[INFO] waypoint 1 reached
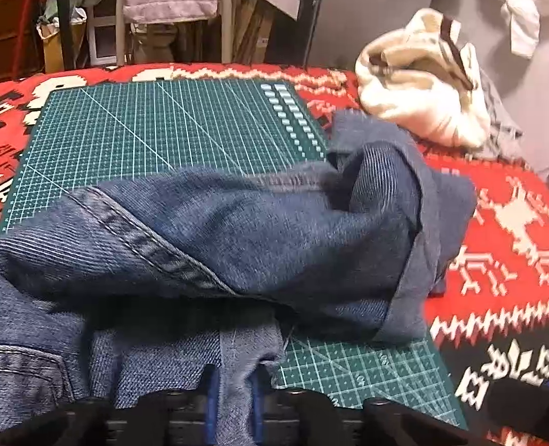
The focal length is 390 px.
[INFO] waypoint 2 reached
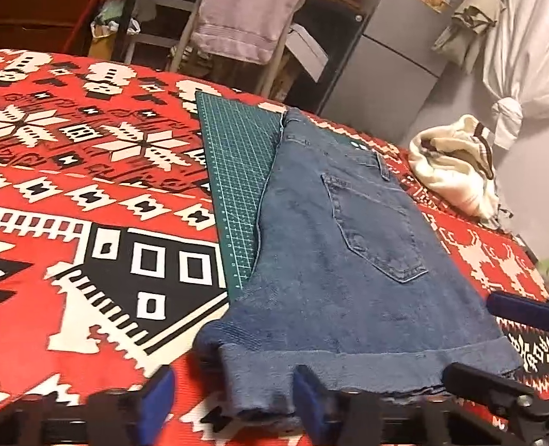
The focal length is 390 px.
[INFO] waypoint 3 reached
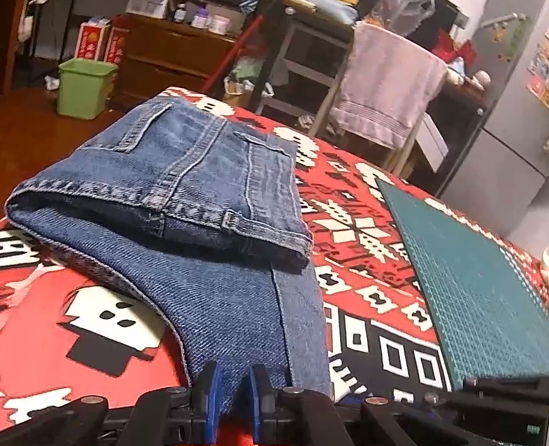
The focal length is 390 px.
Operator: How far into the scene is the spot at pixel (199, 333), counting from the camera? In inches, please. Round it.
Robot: approx. 7 inches
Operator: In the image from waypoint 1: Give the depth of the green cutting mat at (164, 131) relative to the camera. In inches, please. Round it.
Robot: approx. 14 inches
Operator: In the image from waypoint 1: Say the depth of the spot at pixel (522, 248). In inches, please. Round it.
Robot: approx. 13 inches
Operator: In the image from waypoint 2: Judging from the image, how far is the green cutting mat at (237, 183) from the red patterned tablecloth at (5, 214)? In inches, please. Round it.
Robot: approx. 8 inches
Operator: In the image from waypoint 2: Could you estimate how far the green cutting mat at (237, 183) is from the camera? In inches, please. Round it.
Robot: approx. 14 inches
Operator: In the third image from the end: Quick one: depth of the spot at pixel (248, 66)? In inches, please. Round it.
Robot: approx. 19 inches
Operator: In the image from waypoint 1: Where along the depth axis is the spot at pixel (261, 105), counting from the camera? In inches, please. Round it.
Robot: approx. 16 inches
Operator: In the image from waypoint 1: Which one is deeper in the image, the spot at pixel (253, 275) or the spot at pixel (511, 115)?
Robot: the spot at pixel (511, 115)
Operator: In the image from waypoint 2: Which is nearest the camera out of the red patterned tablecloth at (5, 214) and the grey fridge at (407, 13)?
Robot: the red patterned tablecloth
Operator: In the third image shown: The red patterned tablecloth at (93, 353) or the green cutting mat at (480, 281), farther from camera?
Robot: the green cutting mat
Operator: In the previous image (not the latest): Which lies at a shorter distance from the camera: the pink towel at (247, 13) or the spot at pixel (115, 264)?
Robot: the spot at pixel (115, 264)
